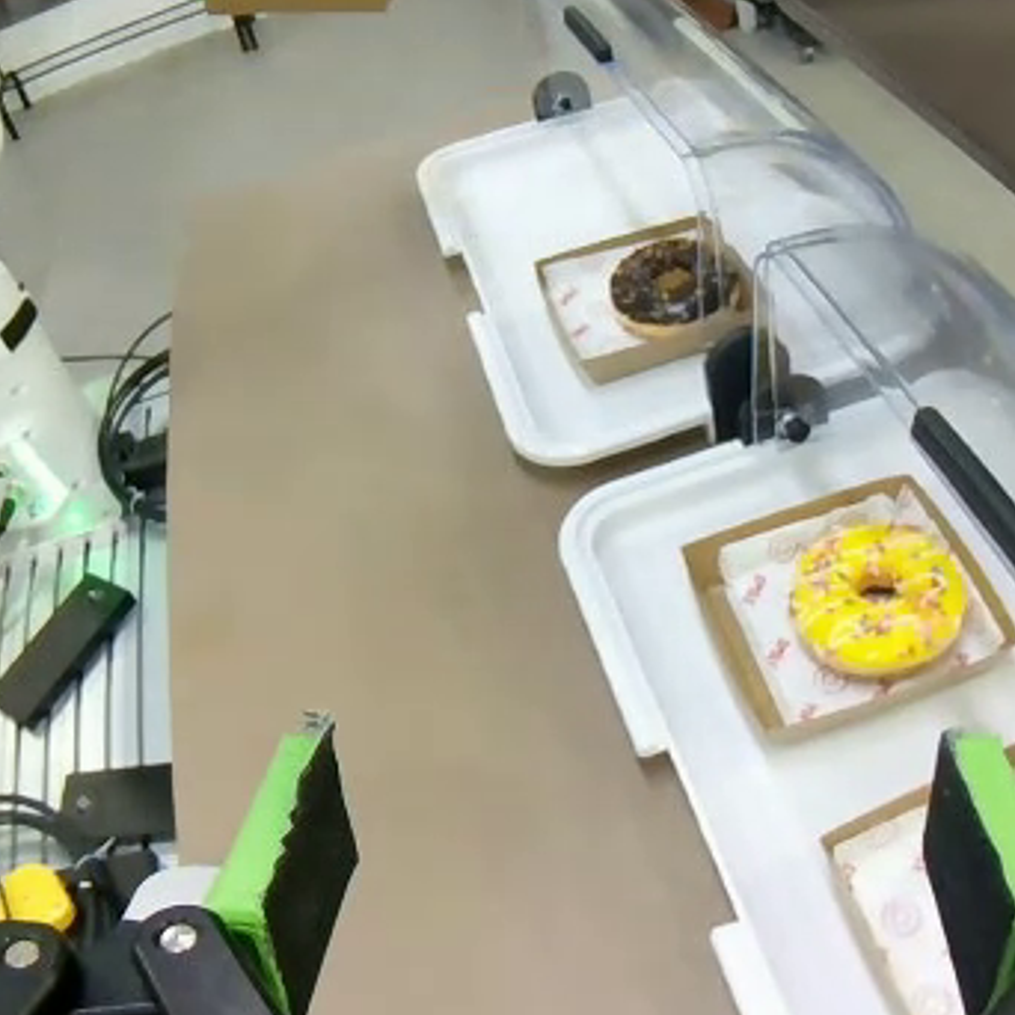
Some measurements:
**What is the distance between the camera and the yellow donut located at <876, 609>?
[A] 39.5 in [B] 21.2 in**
B

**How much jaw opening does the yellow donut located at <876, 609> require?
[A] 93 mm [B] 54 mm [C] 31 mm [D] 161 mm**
A

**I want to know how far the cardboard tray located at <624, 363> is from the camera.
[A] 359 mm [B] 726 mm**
B

